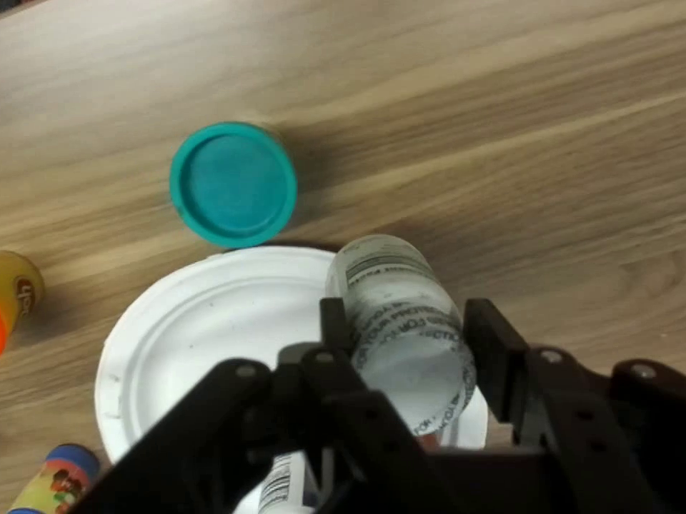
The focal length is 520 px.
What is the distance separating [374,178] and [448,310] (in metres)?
0.110

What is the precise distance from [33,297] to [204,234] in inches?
4.97

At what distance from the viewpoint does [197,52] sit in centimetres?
23.5

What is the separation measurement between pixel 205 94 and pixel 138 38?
3.7 centimetres

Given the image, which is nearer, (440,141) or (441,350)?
(441,350)

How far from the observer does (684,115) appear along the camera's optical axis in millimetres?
247

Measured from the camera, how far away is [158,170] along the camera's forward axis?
0.838 feet

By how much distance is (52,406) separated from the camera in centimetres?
31.2

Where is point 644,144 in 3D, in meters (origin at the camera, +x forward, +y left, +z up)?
(0.252, -0.139, 0.052)

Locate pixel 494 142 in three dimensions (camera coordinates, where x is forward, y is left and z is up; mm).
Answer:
(251, -71, 54)

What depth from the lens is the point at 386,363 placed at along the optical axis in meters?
0.153

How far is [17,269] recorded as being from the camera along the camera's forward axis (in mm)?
262

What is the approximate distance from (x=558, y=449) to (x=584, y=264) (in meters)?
0.206

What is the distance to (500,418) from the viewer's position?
5.67 inches

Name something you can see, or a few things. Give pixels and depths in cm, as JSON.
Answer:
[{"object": "bottle", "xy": [399, 315], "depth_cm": 15.5}]

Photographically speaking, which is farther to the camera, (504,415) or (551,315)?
(551,315)

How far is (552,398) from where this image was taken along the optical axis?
0.104m

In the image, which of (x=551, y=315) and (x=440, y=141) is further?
(x=551, y=315)
